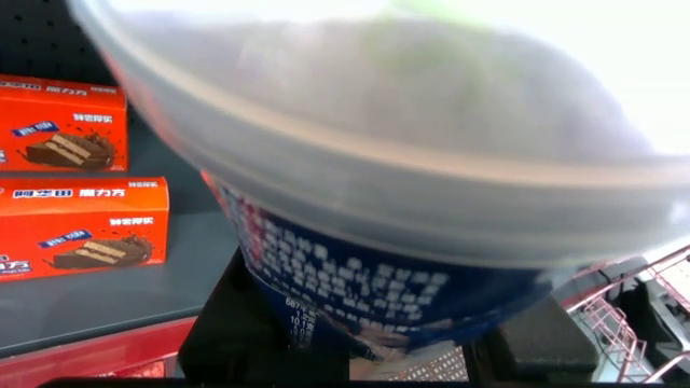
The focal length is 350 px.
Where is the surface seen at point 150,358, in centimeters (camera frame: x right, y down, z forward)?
(-16.8, 14.9, 31.8)

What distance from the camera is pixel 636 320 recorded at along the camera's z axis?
1.82 metres

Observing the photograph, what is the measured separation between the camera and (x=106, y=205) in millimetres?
290

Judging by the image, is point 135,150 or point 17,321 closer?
point 17,321

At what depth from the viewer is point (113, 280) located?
350 mm

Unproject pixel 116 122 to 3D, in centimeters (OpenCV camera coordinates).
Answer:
(-22.7, -7.2, 36.6)

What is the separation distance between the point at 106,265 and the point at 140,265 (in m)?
0.03

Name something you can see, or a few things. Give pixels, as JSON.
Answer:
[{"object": "wire cart", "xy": [622, 342]}]

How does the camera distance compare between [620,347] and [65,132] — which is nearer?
[65,132]

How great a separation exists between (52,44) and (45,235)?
0.21m

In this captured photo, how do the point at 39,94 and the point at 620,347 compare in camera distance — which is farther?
the point at 620,347

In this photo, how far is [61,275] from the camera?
0.33 m

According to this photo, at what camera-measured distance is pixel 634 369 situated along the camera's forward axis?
162.7 centimetres

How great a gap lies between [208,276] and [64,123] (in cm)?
20.8

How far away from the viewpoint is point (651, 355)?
5.629ft

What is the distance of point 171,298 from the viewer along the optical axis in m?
0.36

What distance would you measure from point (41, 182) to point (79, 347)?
14.1 centimetres

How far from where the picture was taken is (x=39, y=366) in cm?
28.9
